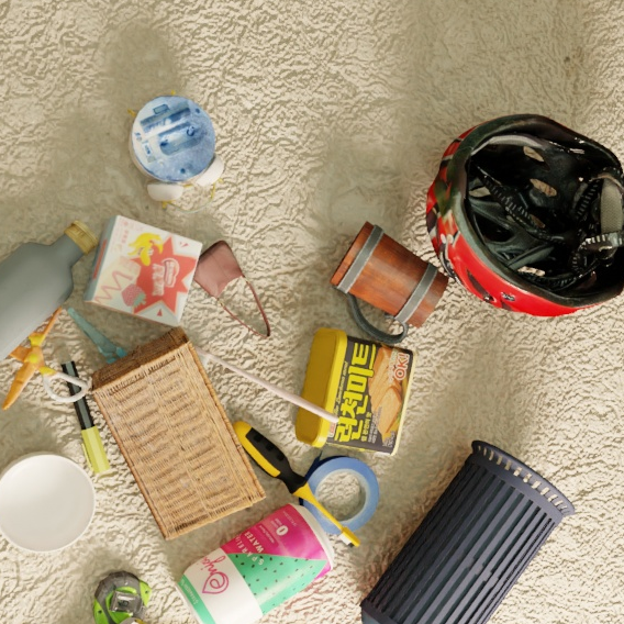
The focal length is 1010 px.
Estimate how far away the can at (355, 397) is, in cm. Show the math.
Opposite edges: (342, 330), (318, 447)
Real span ~ 13.5 cm
Span in pixels = sqrt((342 - 318)**2 + (447 - 330)**2) = 119 px
Depth = focal length * real span / span in pixels = 1010 * 13.5 / 119 = 114.6 cm
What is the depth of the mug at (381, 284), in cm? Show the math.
Opposite edges: (341, 260), (425, 320)
Real span ~ 11.6 cm
Span in pixels = sqrt((425 - 341)**2 + (320 - 260)**2) = 103 px
Depth = focal length * real span / span in pixels = 1010 * 11.6 / 103 = 113.7 cm
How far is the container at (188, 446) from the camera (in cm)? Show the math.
Opposite edges: (133, 350), (217, 519)
Real span ~ 19.7 cm
Span in pixels = sqrt((217 - 133)**2 + (519 - 350)**2) = 189 px
Depth = focal length * real span / span in pixels = 1010 * 19.7 / 189 = 105.3 cm
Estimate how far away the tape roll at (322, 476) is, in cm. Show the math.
Opposite edges: (336, 456), (336, 534)
Real span ~ 9.1 cm
Span in pixels = 534 - 456 = 78 px
Depth = focal length * real span / span in pixels = 1010 * 9.1 / 78 = 117.8 cm
